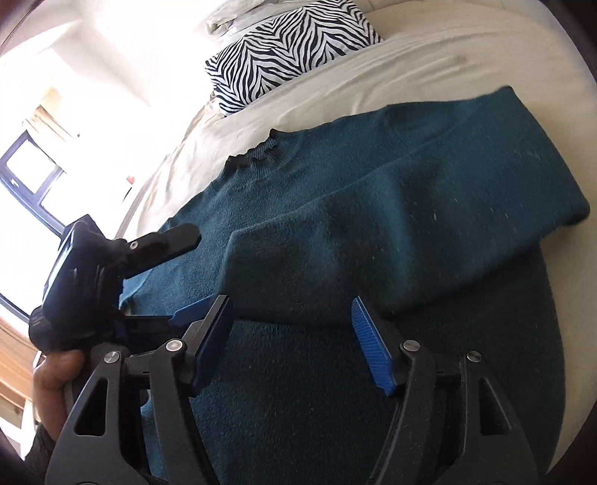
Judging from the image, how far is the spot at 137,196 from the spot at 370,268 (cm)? It comes to 175.6cm.
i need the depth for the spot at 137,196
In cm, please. The depth is 138.2cm.
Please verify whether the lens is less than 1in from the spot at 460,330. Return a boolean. False
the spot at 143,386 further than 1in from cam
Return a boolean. True
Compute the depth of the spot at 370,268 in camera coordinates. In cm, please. That's 10.8cm.
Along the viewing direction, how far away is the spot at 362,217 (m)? Depth: 0.125m.
